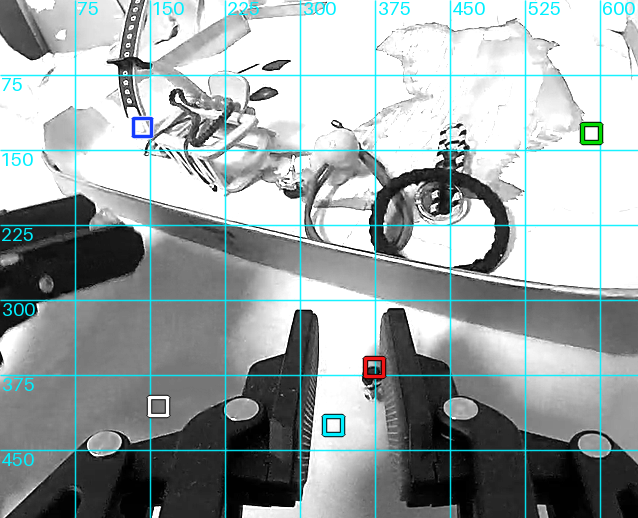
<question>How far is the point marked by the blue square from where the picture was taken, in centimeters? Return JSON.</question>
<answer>{"answer_cm": 25.3}</answer>
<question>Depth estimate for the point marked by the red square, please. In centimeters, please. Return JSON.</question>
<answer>{"answer_cm": 14.9}</answer>
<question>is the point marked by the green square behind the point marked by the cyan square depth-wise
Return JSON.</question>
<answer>{"answer": true}</answer>
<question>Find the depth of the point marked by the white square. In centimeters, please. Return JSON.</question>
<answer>{"answer_cm": 15.8}</answer>
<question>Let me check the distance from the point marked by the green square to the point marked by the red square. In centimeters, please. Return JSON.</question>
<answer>{"answer_cm": 16.4}</answer>
